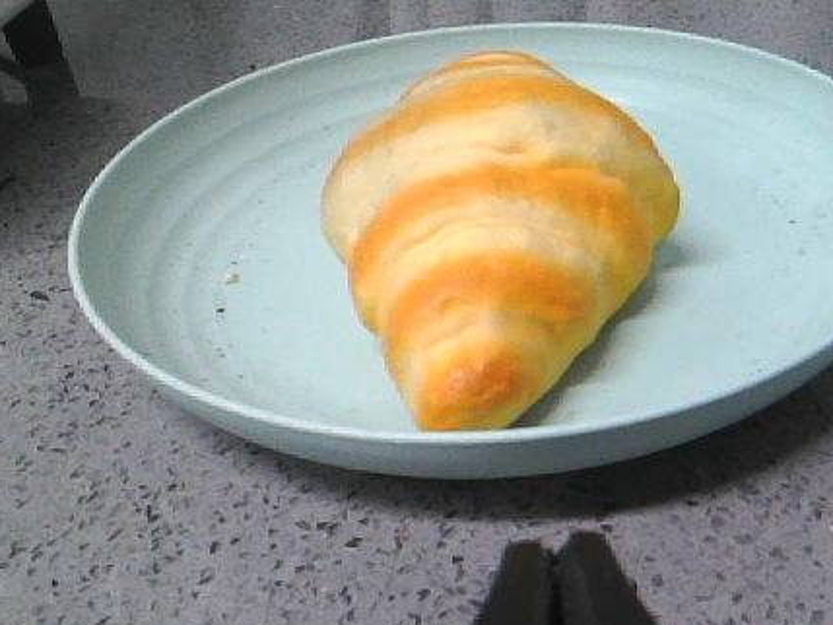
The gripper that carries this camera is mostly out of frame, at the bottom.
Q: What lateral offset separates the plate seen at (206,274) from the gripper's fingertips?
Options: 9.0 cm to the left | 9.0 cm to the right
A: 9.0 cm to the left
Q: Along the approach direction, how far is the bread past the fingertips?
Options: 19.1 cm | 9.6 cm
A: 9.6 cm
Q: Which horizontal and vertical shift centers the end effector on the bread?
Options: 1.2 cm to the left / 3.0 cm up | 1.2 cm to the left / 3.0 cm down
A: 1.2 cm to the left / 3.0 cm up
Q: Determine the axial distance between the fingertips and the plate.
Options: 48.3 cm | 13.9 cm | 25.9 cm
A: 13.9 cm
